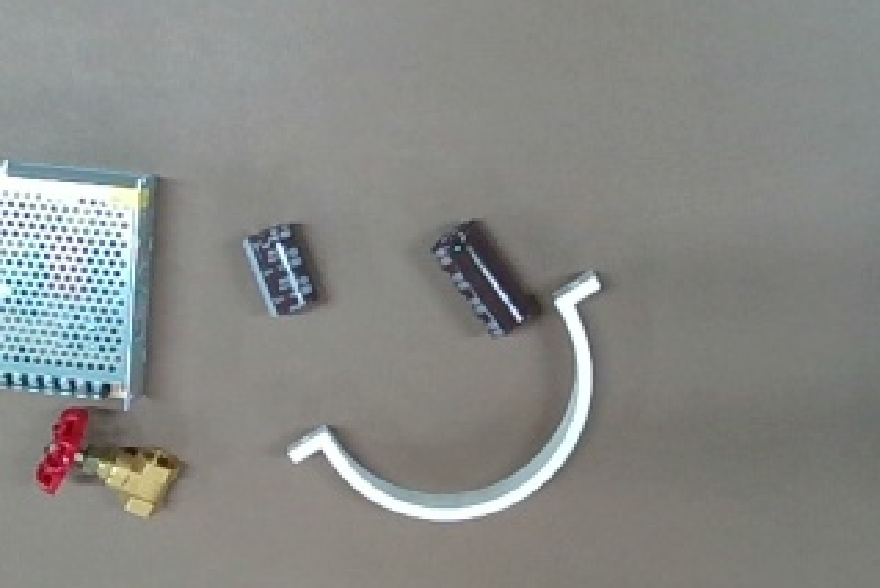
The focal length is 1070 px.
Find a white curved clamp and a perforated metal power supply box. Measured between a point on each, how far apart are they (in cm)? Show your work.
White curved clamp: at (442, 506), depth ≈ 61.6 cm
Perforated metal power supply box: at (56, 241), depth ≈ 58.2 cm
Difference across the image ≈ 26.0 cm
Depth difference = 61.6 − 58.2 = 3.4 cm
Total distance = √(difference across the image² + depth difference²) = √(26.0² + 3.4²) = 26.2 cm
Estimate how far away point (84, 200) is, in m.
0.574
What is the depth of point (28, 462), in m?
0.643
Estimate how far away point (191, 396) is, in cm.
63.0
